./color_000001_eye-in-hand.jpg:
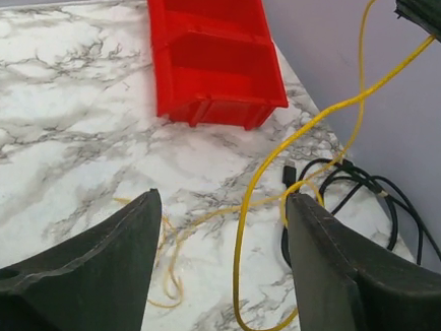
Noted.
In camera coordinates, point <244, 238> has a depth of 21.1 in.
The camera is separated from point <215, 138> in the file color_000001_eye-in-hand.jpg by 23.3 in.
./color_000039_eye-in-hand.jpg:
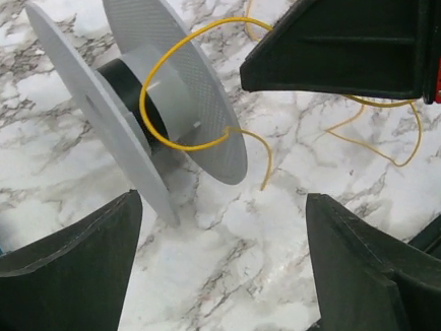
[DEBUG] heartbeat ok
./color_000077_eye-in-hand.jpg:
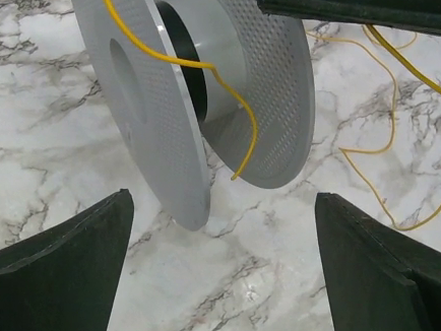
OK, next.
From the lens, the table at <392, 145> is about 16.6 in away.
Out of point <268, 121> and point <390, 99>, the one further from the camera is point <390, 99>.
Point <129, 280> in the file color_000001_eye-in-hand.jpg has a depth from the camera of 4.5 in.
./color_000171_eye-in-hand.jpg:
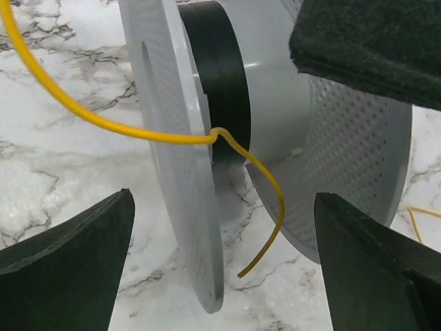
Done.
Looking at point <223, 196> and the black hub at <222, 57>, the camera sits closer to the black hub at <222, 57>.
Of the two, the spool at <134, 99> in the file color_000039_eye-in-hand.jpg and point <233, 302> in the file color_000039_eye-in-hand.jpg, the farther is point <233, 302> in the file color_000039_eye-in-hand.jpg.
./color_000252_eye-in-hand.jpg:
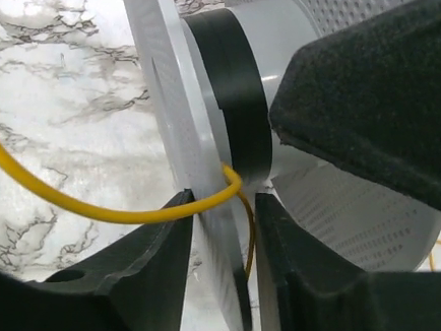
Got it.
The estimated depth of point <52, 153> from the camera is 10.6 in.
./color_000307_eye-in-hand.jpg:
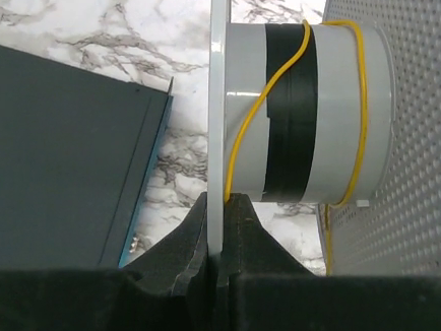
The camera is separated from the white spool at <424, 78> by 4.6 in.
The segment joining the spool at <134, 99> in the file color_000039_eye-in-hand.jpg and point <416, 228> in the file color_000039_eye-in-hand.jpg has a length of 14.6 in.
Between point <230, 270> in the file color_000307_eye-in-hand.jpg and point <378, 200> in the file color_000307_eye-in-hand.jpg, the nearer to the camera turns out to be point <230, 270> in the file color_000307_eye-in-hand.jpg.
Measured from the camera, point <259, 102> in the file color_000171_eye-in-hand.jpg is 6.4 in away.
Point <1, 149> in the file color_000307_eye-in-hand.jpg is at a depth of 14.4 in.
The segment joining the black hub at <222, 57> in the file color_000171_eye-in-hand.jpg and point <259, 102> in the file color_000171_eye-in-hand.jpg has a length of 0.9 in.
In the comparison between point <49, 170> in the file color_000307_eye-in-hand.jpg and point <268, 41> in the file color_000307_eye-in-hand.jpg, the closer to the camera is point <268, 41> in the file color_000307_eye-in-hand.jpg.
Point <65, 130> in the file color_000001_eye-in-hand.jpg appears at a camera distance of 20.2 in.
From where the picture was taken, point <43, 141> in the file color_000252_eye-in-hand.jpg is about 10.6 in away.
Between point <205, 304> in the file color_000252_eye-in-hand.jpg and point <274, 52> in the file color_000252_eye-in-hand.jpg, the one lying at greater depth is point <205, 304> in the file color_000252_eye-in-hand.jpg.
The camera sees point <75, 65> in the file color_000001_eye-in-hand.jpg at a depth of 22.1 in.
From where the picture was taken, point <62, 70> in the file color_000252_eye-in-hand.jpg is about 10.9 in away.
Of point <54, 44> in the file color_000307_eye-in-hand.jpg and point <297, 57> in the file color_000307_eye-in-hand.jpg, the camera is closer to point <297, 57> in the file color_000307_eye-in-hand.jpg.
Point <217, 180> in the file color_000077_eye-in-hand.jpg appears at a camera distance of 14.1 in.
